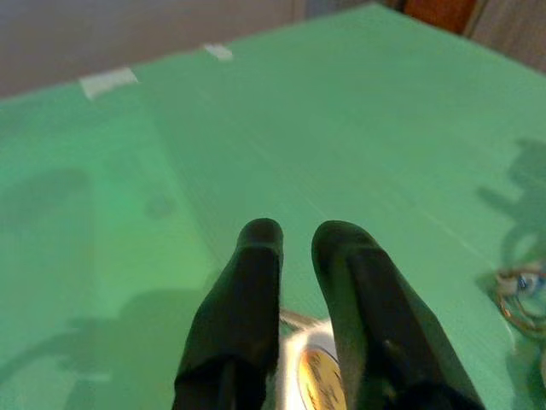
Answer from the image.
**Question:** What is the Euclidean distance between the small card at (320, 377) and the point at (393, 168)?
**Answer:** 0.141 m

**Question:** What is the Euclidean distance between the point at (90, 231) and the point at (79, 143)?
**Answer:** 0.084 m

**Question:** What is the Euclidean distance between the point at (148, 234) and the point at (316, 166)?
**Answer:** 0.112 m

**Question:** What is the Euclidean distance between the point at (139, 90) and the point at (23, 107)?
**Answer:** 0.089 m

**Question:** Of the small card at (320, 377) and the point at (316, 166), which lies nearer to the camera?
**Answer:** the small card at (320, 377)

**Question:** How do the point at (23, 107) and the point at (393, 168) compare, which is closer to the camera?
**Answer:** the point at (393, 168)

